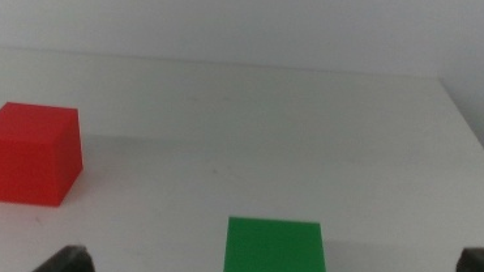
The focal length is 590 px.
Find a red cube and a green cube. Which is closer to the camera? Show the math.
Red cube: at (28, 140), depth ≈ 37.7 cm
Green cube: at (274, 263), depth ≈ 28.9 cm
Comparison: 28.9 < 37.7
Closer to the camera: green cube
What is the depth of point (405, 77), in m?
0.650
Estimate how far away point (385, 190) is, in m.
0.447
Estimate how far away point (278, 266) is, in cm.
28.7
